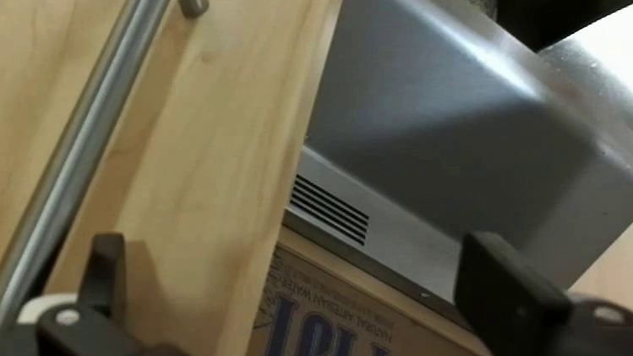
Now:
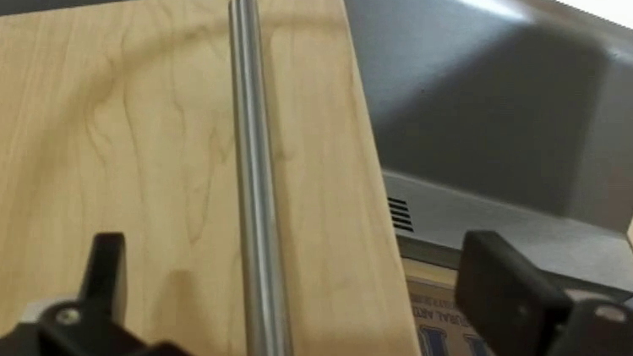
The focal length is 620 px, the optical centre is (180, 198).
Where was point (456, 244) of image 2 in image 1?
[398, 267]
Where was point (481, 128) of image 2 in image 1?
[461, 175]
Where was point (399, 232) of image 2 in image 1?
[345, 240]
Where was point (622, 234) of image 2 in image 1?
hidden
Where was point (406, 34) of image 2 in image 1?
[421, 76]
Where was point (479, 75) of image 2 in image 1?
[475, 131]
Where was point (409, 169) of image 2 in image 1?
[380, 185]
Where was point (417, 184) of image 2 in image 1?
[381, 201]
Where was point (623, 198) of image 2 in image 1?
[565, 272]
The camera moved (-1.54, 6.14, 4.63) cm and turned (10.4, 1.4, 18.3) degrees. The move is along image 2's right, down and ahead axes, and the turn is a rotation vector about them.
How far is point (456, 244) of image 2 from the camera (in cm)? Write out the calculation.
In image 1: (398, 267)
Lens distortion: small
Without the rotation = (398, 267) rotated by (-10.4, -1.4, -18.3) degrees = (416, 309)
Shift in y = 309 - 244 = 65 px
Pixels from centre = 309 - 198 = 111 px
Depth = (focal length × move down - pixels from centre × move ahead) / shift = (620 × 6.14 - 111 × 4.63) / 65 = (3806.8 - 513.93) / 65 = 3292.87 / 65 = 50.7 cm
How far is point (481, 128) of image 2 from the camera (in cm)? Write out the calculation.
In image 1: (461, 175)
Lens distortion: small
Without the rotation = (461, 175) rotated by (-10.4, -1.4, -18.3) degrees = (439, 202)
Shift in y = 202 - 128 = 74 px
Pixels from centre = 202 - 198 = 4 px
Depth = (focal length × move down - pixels from centre × move ahead) / shift = (620 × 6.14 - 4 × 4.63) / 74 = (3806.8 - 18.52) / 74 = 3788.28 / 74 = 51.2 cm
